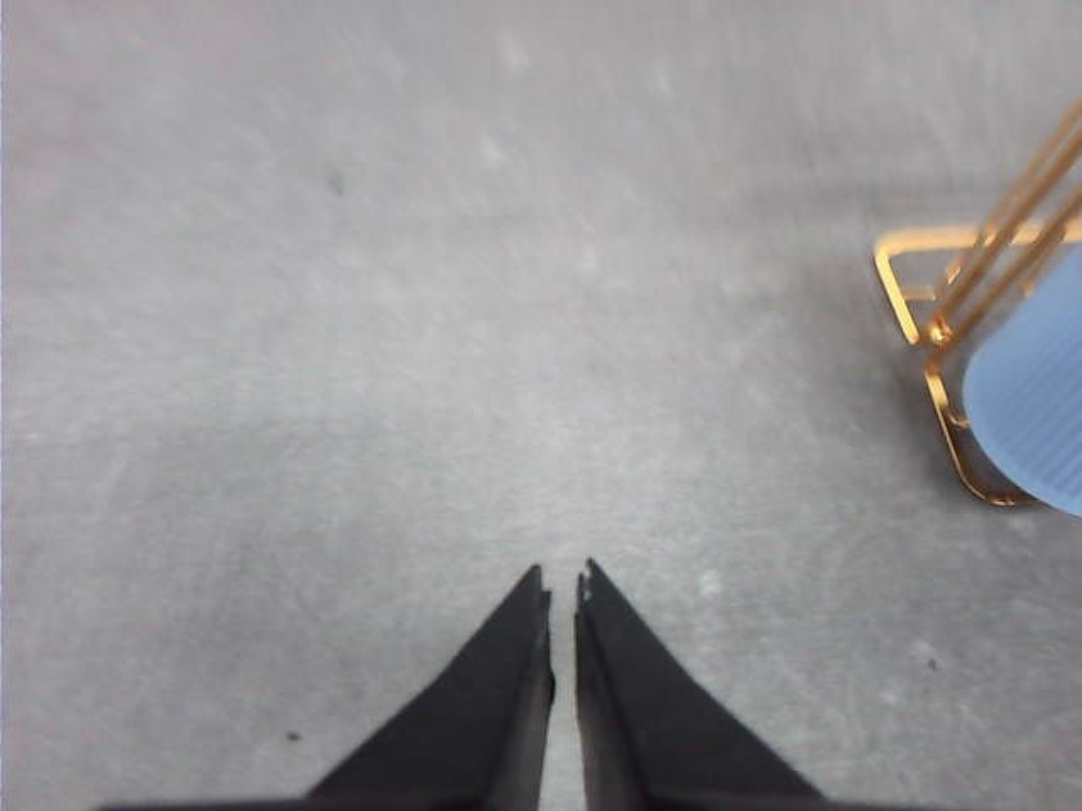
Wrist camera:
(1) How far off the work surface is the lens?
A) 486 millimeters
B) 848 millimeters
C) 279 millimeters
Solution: C) 279 millimeters
